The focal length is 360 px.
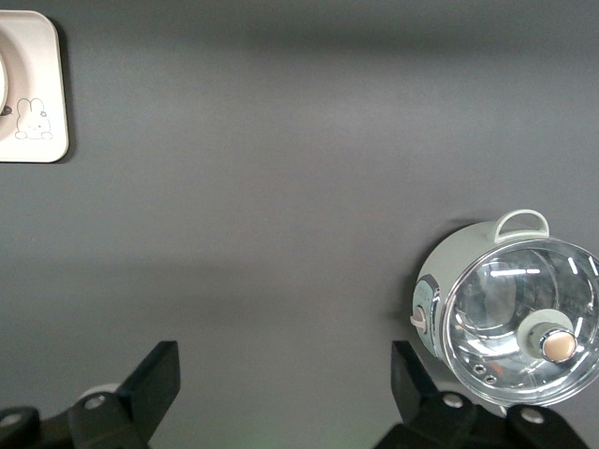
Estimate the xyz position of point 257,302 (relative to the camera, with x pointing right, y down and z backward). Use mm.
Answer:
(-75, 131, -618)

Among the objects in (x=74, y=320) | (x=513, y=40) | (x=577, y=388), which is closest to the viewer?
(x=577, y=388)

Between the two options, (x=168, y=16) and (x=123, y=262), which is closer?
(x=168, y=16)

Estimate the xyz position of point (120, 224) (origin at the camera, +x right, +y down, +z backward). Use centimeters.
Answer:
(-30.1, -0.2, -59.7)

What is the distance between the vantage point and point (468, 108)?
55.7cm

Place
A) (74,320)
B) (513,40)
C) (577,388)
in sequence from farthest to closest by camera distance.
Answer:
(74,320)
(513,40)
(577,388)

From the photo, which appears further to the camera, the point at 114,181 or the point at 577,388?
the point at 114,181

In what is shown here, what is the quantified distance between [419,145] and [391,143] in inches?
1.75

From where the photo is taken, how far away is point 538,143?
1.853ft

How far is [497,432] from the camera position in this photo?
98 millimetres

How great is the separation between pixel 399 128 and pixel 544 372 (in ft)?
1.338

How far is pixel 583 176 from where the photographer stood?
0.573 m

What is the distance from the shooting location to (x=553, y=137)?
563 millimetres

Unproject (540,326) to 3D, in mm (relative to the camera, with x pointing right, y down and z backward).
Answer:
(295, 125, -443)

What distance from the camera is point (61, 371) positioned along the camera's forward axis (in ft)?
2.113

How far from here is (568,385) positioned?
1.628 feet

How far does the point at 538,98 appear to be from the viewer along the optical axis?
553 mm

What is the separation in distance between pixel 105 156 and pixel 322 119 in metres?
0.352

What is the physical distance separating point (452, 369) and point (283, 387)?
0.981 ft

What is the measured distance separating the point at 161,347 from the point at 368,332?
527 millimetres

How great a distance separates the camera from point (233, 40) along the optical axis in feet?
1.784

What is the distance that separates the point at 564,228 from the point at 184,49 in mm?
670
